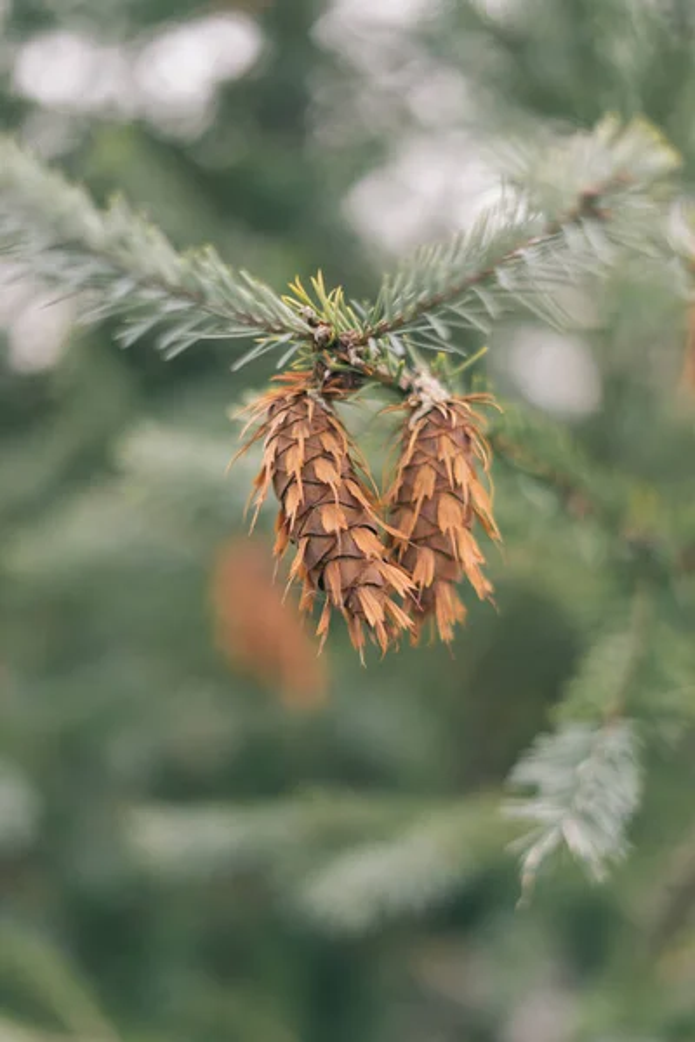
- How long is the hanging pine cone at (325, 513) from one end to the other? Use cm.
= 6.8
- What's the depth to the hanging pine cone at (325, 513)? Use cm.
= 35.8
